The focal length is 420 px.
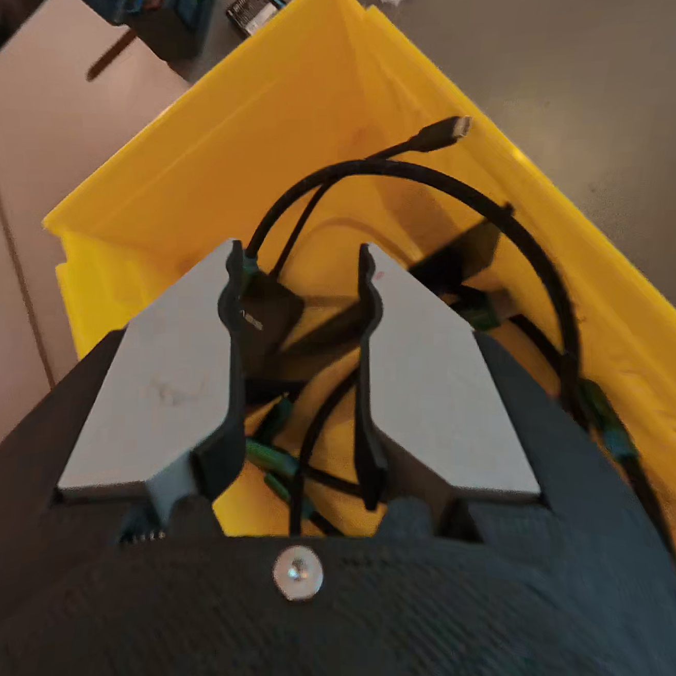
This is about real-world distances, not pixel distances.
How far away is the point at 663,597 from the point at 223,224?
0.29m

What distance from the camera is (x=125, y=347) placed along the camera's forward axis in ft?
0.28

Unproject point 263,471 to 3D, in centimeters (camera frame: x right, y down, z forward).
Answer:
(-5.1, 8.2, 27.5)

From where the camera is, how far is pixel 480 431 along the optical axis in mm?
76

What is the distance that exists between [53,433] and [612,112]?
0.980 feet

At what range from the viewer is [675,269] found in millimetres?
221

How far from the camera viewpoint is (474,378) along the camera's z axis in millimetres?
86

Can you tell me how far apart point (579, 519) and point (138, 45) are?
0.49 meters

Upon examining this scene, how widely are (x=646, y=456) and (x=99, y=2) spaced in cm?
46.9

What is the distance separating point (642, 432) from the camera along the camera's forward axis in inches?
7.61

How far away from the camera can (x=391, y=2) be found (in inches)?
11.05

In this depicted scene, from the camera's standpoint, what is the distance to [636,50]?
0.23 m

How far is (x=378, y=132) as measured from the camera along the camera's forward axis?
0.891 ft

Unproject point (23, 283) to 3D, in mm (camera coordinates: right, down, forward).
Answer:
(-302, -54, 366)

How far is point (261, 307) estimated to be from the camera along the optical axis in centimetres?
27.1

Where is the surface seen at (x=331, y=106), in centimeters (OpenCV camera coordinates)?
(-0.6, -14.9, 24.8)

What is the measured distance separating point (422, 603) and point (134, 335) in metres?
0.07
